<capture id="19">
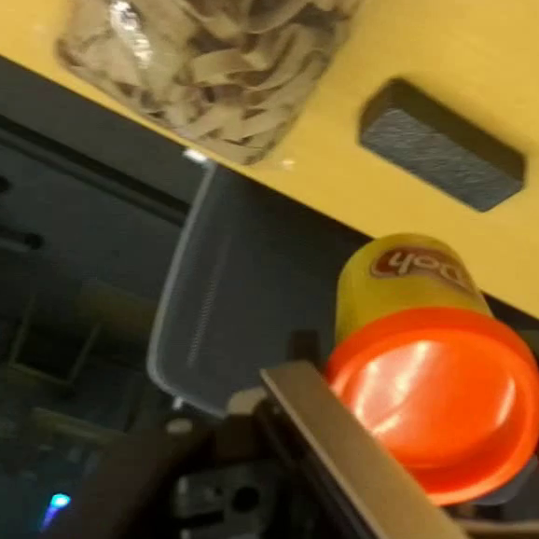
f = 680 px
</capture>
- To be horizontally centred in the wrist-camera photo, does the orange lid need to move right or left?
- Left
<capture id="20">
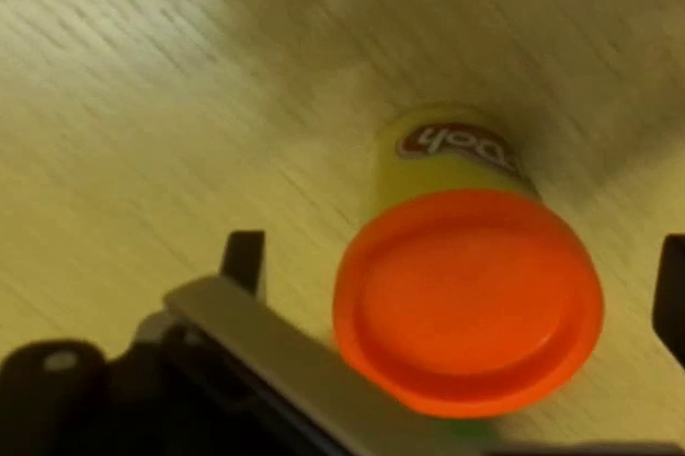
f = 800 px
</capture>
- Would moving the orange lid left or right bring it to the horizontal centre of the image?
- Left
